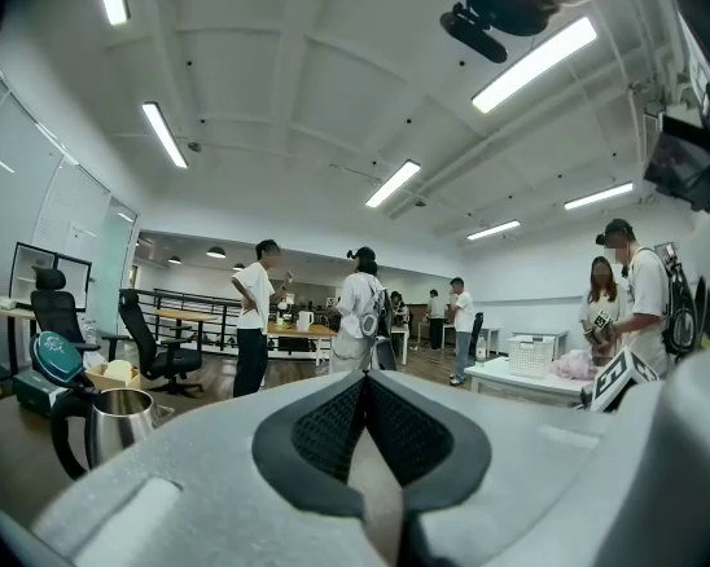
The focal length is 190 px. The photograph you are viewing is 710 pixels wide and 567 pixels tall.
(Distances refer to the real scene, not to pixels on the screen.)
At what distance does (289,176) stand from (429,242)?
3.874 metres

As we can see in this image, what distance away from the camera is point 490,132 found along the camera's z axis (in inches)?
77.51

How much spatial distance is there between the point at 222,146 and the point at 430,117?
2972 millimetres

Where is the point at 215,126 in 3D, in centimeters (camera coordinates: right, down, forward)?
(-230.9, -252.6, 227.2)

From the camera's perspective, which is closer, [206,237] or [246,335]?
[246,335]

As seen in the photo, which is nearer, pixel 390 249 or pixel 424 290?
pixel 390 249

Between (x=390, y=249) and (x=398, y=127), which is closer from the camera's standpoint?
(x=398, y=127)

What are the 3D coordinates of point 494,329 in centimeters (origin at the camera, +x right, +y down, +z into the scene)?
(363.9, 124.4, 439.7)

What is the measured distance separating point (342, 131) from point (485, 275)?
5.108 metres

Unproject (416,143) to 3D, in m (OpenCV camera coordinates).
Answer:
(0.945, -2.209, 2.568)

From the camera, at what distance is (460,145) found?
2.406 metres

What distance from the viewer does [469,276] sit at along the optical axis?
5436mm

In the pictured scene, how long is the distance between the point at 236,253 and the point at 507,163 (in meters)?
6.463

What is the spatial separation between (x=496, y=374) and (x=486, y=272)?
4.999m

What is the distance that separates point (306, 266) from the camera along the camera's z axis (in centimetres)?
547.1

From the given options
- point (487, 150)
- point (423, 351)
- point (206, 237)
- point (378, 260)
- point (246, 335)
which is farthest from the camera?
point (423, 351)

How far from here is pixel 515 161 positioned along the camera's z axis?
2263mm

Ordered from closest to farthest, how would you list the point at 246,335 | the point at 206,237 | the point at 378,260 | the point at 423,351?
the point at 246,335, the point at 206,237, the point at 378,260, the point at 423,351

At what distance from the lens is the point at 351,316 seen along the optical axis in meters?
1.599

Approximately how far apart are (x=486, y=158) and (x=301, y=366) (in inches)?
181.62

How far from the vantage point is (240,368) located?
1488mm

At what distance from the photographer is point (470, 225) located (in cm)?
425.9

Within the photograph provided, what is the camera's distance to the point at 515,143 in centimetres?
183.8
